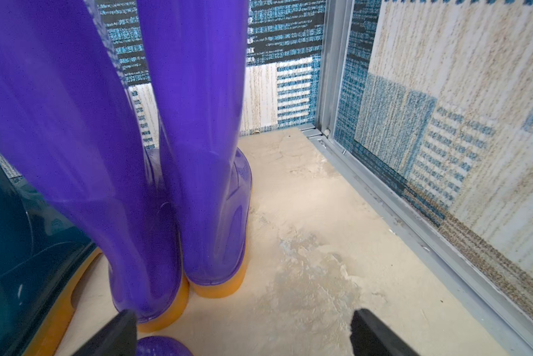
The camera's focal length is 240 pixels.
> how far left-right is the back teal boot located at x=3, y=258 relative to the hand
left 17.9 cm
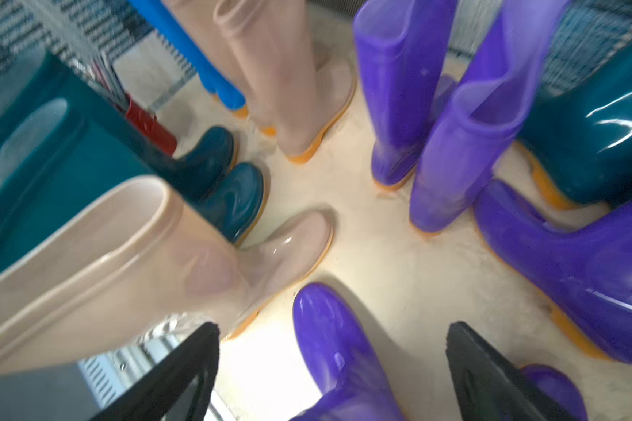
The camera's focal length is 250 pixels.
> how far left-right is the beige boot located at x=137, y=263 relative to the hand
left 13.4 cm
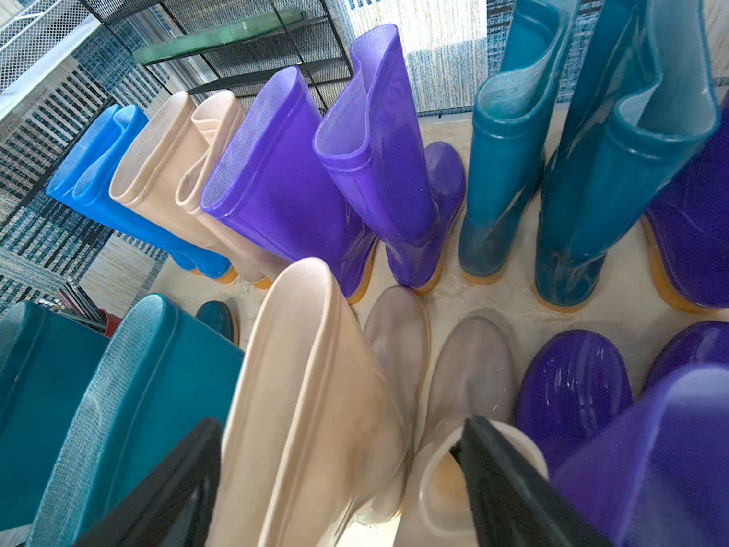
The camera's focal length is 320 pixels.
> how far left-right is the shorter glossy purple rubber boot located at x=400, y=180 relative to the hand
right 5.3 cm
